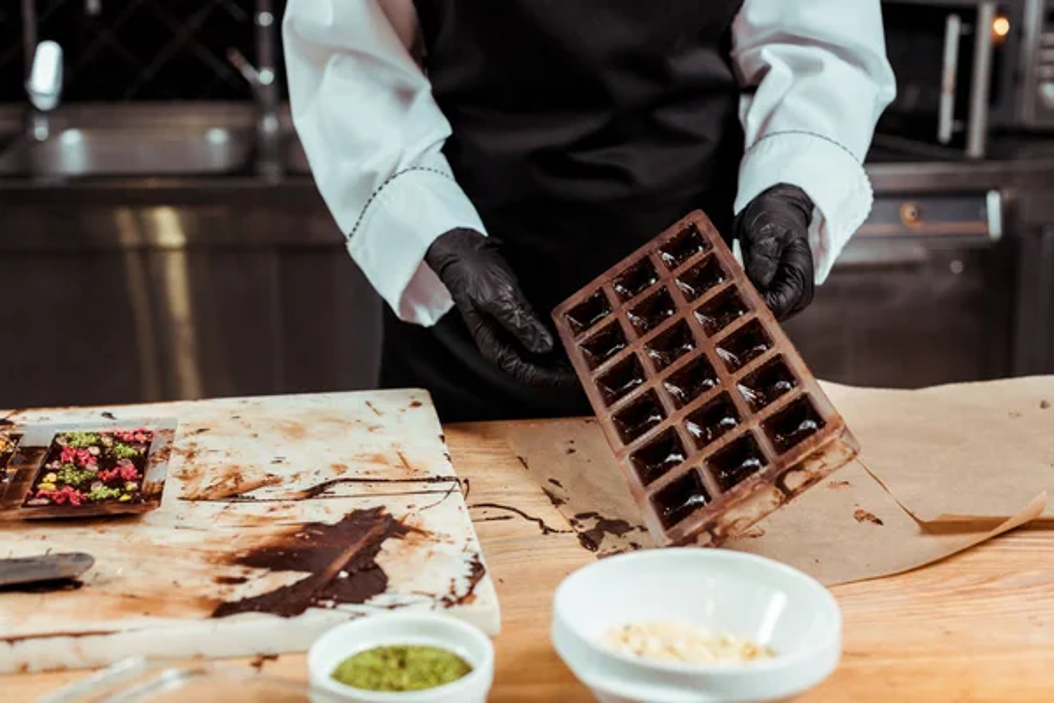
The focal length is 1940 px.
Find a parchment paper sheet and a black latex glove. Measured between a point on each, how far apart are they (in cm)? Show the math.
Parchment paper sheet: pixel (786, 536), depth ≈ 164.3 cm
Black latex glove: pixel (496, 308), depth ≈ 180.4 cm
Offset in the image plane ≈ 31.7 cm
Depth offset = 180.4 − 164.3 = 16.1 cm
Total distance = √(offset in the image plane² + depth offset²) = √(31.7² + 16.1²) = 35.6 cm
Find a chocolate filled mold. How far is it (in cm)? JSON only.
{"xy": [698, 389], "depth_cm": 163.5}
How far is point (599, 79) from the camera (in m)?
1.951
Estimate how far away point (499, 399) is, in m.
2.056
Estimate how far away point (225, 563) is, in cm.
150.3
